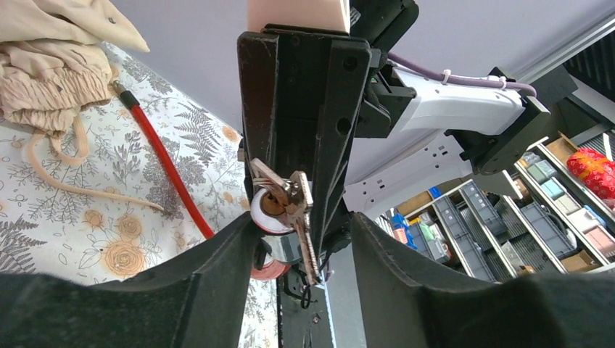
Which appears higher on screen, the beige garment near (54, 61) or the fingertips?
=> the beige garment near (54, 61)
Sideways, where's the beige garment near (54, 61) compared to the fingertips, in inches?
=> left by 11.2 inches
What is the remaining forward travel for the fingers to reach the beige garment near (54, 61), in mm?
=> around 241 millimeters
